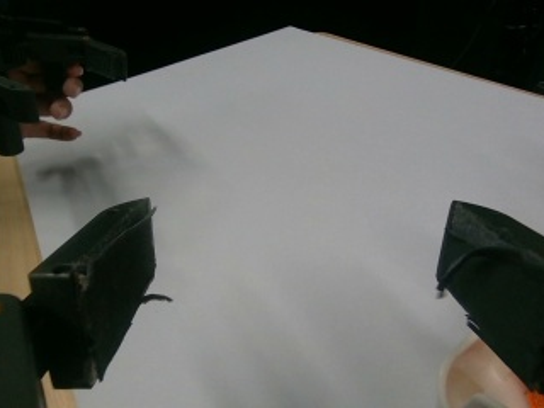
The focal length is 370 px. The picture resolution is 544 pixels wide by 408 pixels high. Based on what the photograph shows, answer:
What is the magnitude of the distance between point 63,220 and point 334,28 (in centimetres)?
154.7

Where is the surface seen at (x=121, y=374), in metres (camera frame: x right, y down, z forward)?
(-0.088, 0.100, 0.211)

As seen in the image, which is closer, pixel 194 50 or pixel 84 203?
pixel 84 203

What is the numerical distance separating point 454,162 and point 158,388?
296 millimetres

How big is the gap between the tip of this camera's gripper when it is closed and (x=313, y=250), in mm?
161

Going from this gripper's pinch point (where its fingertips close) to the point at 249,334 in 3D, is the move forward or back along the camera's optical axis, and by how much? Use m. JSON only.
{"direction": "forward", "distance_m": 0.112}

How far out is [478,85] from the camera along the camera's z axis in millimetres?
440

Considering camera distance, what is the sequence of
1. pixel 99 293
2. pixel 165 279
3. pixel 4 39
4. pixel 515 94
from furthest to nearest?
pixel 515 94
pixel 4 39
pixel 165 279
pixel 99 293

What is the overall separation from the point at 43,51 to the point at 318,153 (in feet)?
0.88

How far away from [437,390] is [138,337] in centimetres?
17.2

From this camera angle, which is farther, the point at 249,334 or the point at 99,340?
the point at 249,334

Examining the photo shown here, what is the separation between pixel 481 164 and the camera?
32.9 cm

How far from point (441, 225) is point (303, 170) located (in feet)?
0.41

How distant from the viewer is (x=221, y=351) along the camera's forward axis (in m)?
0.22

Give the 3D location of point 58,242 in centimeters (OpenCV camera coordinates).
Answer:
(-17.8, 3.2, 29.9)

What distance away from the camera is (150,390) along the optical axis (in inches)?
7.98

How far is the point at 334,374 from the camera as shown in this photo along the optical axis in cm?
20.2

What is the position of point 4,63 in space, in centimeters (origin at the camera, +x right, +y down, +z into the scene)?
(-22.9, -12.0, 30.5)

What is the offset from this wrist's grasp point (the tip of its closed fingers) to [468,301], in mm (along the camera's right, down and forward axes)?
(39, 14, -28)

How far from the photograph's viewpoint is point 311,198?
12.39 inches

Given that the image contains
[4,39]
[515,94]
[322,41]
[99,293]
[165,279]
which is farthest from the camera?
[322,41]

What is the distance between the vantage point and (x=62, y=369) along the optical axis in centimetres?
6.7

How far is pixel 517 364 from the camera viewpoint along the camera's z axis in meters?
0.07

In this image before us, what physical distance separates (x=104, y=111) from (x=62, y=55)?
0.520ft

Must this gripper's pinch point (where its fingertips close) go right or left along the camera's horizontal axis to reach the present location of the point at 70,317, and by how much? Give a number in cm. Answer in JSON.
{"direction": "left", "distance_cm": 4.0}

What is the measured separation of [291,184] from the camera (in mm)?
331

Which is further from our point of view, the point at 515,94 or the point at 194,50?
the point at 194,50
